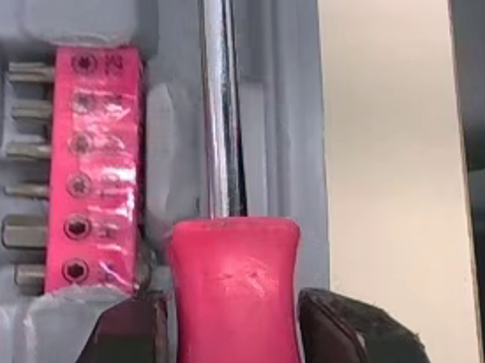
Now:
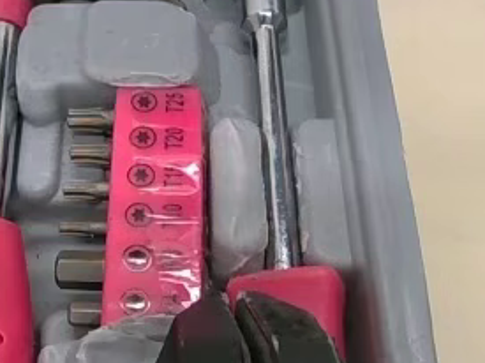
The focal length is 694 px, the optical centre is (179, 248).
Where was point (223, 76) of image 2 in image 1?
[161, 26]
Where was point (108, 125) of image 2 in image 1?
[49, 85]
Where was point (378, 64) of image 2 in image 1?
[311, 34]
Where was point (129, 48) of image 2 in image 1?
[70, 3]
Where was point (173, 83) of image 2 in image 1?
[112, 45]
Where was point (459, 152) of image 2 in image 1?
[379, 107]
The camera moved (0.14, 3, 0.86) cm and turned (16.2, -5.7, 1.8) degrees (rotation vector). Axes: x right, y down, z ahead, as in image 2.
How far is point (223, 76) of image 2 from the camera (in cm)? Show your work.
Match in image 1: (161, 26)
Lens distortion: small
With the camera's turn undone = (161, 26) rotated by (-16.2, 5.7, -1.8) degrees = (226, 229)
Shift in y = 229 − 76 = 153 px
Pixels from centre = 229 − 248 = -19 px
Depth = (focal length × move down − pixels from centre × move ahead) / shift = (694 × 3 − (-19) × 0.86) / 153 = (2082 − (-16.34)) / 153 = 2098.34 / 153 = 13.7 cm
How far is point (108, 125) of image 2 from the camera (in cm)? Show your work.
Match in image 1: (49, 85)
Lens distortion: small
With the camera's turn undone = (49, 85) rotated by (-16.2, 5.7, -1.8) degrees = (120, 288)
Shift in y = 288 − 125 = 163 px
Pixels from centre = 288 − 248 = 40 px
Depth = (focal length × move down − pixels from centre × move ahead) / shift = (694 × 3 − 40 × 0.86) / 163 = (2082 − 34.4) / 163 = 2047.6 / 163 = 12.6 cm
